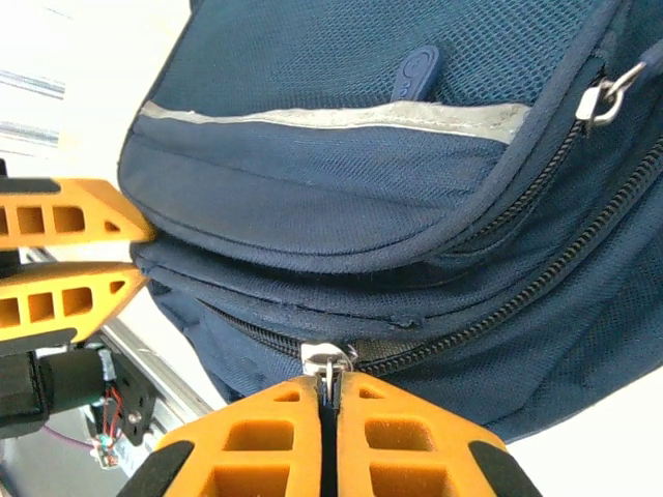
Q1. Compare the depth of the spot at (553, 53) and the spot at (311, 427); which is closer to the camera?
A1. spot at (311, 427)

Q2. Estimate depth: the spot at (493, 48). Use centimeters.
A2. 9.9

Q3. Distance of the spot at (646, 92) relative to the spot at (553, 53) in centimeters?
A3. 3.2

